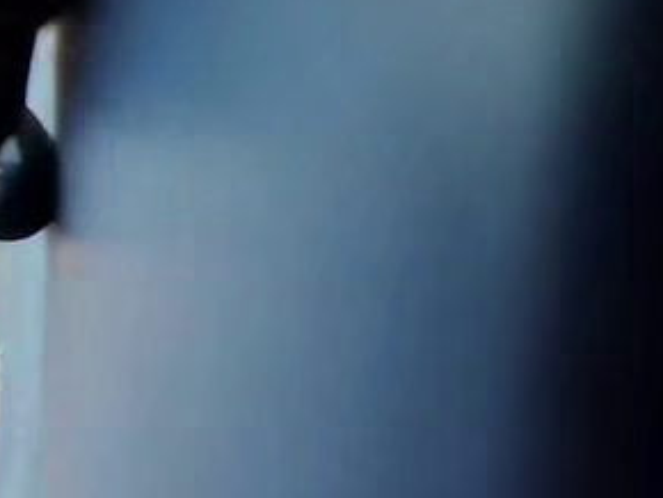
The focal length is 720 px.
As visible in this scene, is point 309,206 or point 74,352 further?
point 74,352

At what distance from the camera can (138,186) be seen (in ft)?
0.231

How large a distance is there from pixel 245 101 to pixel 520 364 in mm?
30

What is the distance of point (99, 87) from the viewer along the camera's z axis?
78 mm

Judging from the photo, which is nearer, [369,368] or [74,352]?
[369,368]

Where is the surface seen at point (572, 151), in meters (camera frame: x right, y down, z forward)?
(0.013, -0.005, 0.038)

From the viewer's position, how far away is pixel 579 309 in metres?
0.039

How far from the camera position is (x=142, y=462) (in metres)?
0.069

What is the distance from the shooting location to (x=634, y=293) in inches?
1.45

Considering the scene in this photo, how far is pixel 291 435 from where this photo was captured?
0.173ft

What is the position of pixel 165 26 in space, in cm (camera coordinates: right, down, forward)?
(-1.4, -1.9, 6.6)

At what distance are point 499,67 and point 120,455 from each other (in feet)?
0.174

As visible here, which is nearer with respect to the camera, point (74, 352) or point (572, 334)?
point (572, 334)

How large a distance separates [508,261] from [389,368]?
11mm

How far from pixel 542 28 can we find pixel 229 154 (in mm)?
28

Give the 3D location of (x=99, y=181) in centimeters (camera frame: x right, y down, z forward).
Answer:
(-2.3, -0.7, 7.8)

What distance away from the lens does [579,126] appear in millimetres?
38

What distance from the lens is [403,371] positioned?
0.046 meters

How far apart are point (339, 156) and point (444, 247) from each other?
1.1 cm

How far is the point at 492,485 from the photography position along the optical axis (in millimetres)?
41
